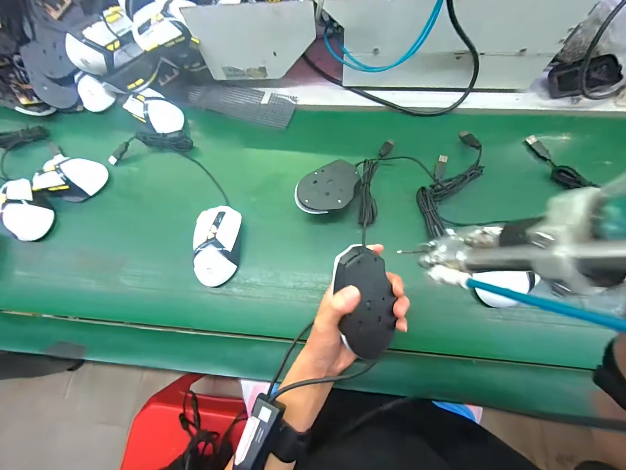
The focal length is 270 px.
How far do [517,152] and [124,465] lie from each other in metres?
1.036

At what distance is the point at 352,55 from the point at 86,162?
1.630ft

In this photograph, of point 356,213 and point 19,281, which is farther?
point 19,281

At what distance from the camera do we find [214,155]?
1.593 ft

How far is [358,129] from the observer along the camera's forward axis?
52.4 centimetres

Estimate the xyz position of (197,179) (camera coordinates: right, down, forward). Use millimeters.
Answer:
(-205, -98, 472)

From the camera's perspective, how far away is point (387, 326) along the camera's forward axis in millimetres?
302

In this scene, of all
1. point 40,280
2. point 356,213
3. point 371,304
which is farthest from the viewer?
point 40,280

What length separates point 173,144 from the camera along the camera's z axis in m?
0.481

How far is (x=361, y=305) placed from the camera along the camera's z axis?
28.5cm

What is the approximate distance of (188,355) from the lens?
41.1 cm

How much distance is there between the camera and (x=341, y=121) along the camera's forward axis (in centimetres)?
51.4

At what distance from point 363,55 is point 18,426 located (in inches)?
84.11

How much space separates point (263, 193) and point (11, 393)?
1795 millimetres

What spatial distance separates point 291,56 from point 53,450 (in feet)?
6.024

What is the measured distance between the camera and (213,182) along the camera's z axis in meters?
0.470

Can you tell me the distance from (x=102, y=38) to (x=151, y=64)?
0.074 m

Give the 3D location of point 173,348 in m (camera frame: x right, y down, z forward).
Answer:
(-0.218, 0.178, 0.416)

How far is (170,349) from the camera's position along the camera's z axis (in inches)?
16.31

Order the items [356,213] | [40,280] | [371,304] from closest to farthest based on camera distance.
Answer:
[371,304] < [356,213] < [40,280]

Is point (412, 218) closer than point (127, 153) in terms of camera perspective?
Yes

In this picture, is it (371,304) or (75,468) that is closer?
(371,304)

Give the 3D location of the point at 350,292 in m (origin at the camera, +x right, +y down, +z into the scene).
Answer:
(0.038, 0.058, 0.268)
